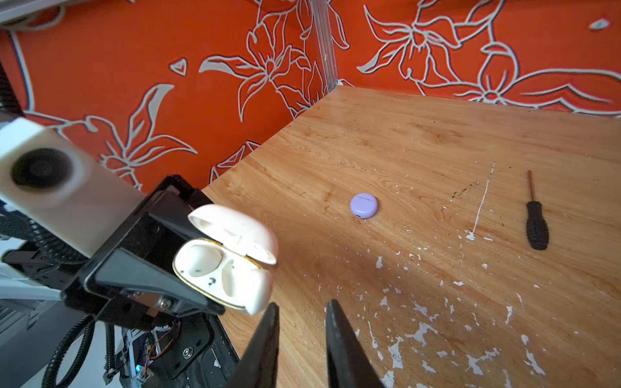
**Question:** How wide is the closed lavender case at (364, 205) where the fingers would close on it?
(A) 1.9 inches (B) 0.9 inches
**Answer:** A

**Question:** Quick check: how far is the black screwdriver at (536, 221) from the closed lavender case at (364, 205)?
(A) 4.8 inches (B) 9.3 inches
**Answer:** B

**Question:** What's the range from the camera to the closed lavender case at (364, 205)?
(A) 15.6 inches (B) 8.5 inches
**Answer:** A

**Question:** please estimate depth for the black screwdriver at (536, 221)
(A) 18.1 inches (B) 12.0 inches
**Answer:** B

